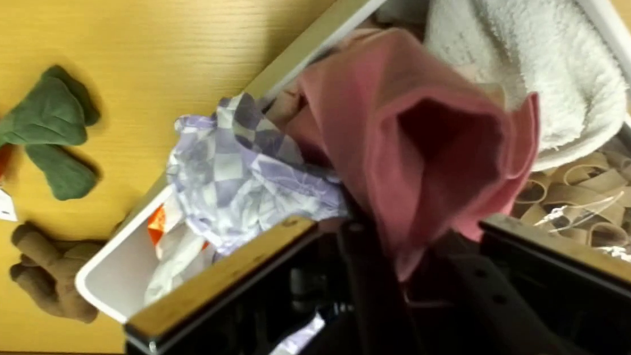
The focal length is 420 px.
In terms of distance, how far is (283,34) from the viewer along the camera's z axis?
36.2 centimetres

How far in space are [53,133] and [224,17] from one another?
7.69 inches

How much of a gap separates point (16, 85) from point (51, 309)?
271 mm

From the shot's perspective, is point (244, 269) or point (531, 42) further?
point (531, 42)

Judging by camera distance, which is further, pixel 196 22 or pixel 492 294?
pixel 196 22

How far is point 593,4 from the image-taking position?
0.751 ft

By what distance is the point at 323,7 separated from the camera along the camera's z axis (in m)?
0.347

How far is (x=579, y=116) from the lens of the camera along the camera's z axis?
10.42 inches

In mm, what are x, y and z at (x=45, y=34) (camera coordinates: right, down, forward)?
(-250, -132, 378)

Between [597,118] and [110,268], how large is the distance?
37.7 cm

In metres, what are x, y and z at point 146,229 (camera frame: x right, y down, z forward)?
(-0.161, 0.050, 0.394)

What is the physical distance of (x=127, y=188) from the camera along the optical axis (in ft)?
1.542

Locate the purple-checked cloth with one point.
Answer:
(232, 173)

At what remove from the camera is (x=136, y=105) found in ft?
1.349

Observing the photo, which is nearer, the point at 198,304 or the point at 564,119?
the point at 198,304

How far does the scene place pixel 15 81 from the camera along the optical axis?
406 mm

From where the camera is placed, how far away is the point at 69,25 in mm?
371

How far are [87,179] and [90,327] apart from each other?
30.2cm
